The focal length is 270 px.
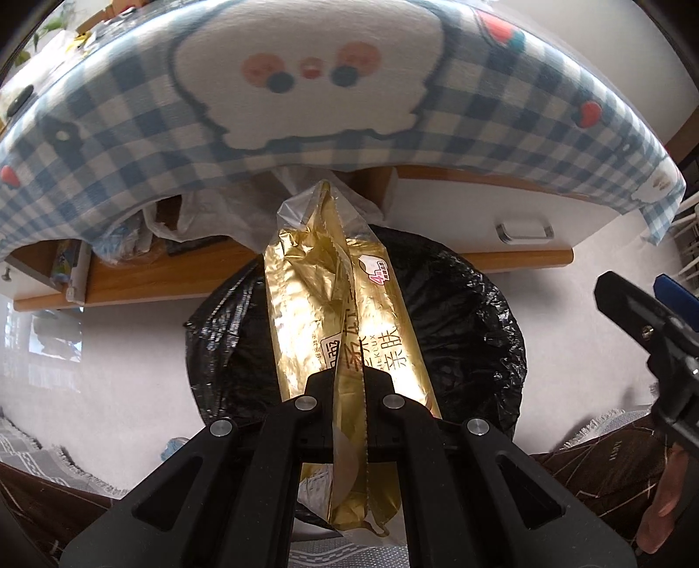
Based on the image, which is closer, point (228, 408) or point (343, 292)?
point (343, 292)

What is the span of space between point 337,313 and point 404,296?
0.197m

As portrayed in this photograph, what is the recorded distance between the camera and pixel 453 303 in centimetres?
26.8

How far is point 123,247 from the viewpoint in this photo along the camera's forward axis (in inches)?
10.77

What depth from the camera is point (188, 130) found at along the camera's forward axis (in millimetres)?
89

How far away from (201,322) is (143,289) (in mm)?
218

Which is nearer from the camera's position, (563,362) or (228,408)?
(228,408)

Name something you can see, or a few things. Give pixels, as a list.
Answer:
- wrapper (345, 315)

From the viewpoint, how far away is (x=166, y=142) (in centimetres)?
9.1

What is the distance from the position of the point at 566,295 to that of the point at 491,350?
539mm

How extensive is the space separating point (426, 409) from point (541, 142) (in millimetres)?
153

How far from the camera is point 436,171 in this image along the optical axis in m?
0.191

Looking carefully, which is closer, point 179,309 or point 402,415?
point 402,415

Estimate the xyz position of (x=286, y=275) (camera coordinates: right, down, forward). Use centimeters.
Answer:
(-3.4, -0.6, 14.9)

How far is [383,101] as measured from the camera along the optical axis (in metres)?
0.092

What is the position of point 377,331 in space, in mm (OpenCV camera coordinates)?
(16, 23, 140)

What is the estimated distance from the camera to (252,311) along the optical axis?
8.40 inches

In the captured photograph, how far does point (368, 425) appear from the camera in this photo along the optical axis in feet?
0.242
